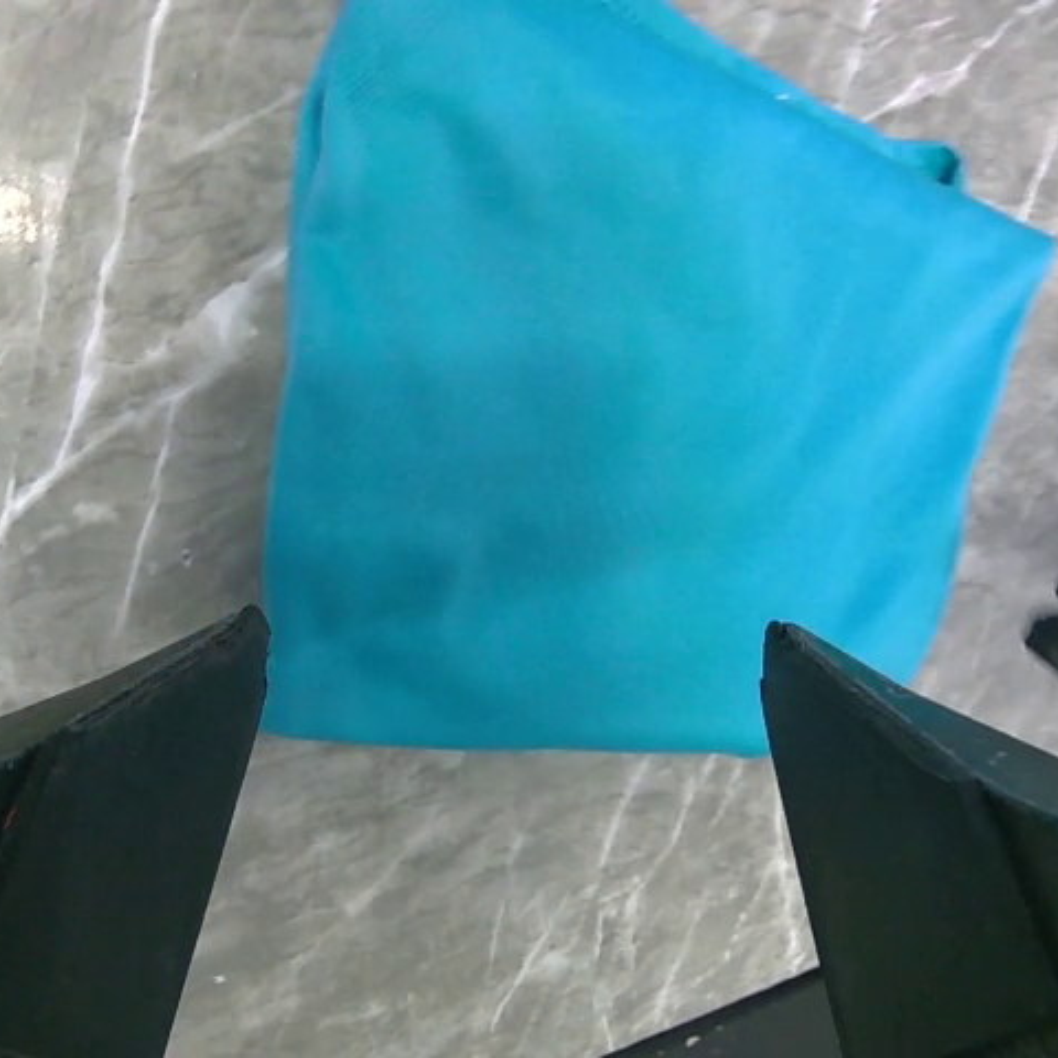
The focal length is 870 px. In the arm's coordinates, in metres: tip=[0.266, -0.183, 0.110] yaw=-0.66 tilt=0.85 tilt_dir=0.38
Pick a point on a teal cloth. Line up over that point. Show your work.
Teal cloth: pixel (653, 336)
Spot straight below the gripper: (373, 559)
Gap right in the picture: about 0.079 m
Gap up in the picture: about 0.056 m
Picture right, in the arm's axes = (cos(yaw), sin(yaw)) = (cos(-0.66), sin(-0.66)) = (0.790, -0.613)
Picture up, in the arm's axes = (-sin(yaw), cos(yaw)) = (0.613, 0.790)
Move = gap right * picture right + gap up * picture up = 0.079 * (0.790, -0.613) + 0.056 * (0.613, 0.790) = (0.097, -0.004) m
Goal = tip + move = (0.266, -0.183) + (0.097, -0.004) = (0.363, -0.187) m
Distance to move = sqrt(0.097^2 + (-0.004)^2) = 0.097 m
Lined up before the move (within 0.02 m)? 0.097 >= 0.02, so no
